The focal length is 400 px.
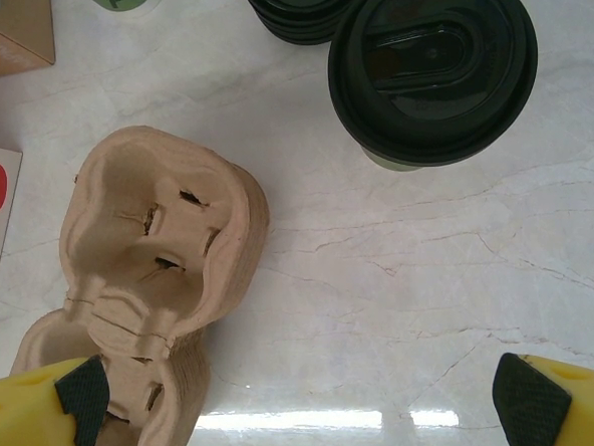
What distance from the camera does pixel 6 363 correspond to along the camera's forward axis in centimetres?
32.3

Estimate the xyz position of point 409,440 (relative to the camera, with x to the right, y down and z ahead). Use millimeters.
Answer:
(79, 153, 273)

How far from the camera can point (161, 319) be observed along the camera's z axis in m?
0.218

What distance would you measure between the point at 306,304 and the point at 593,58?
25.7cm

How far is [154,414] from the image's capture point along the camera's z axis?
0.717 ft

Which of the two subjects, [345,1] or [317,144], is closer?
[345,1]

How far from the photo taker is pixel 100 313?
0.217 metres

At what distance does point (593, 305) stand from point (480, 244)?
0.268ft

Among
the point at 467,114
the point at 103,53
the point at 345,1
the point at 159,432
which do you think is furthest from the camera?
the point at 103,53

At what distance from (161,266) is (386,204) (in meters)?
0.160

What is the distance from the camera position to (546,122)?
26.9cm

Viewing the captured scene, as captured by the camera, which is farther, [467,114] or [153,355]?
[153,355]

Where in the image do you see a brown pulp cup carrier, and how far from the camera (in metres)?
(149, 247), 0.256 metres

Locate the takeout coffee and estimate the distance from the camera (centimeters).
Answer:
(430,70), 16.1 centimeters

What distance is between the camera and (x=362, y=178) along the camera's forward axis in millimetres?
285

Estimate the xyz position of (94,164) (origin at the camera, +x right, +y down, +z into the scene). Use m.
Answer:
(-0.115, -0.033, 0.222)

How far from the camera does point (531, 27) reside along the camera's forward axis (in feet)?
0.536

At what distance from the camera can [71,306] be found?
0.734 ft

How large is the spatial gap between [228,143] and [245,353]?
0.522 ft
